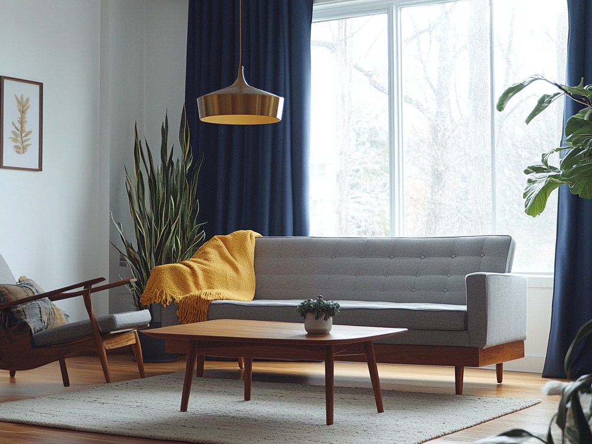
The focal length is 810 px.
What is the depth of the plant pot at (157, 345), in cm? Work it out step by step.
Endpoints: (158, 322), (158, 362)
Physical span ~ 27.7 cm
Span in the image = 362 - 322 = 40 px
Depth = focal length * physical span / span in the image = 810 * 27.7 / 40 = 560.9 cm
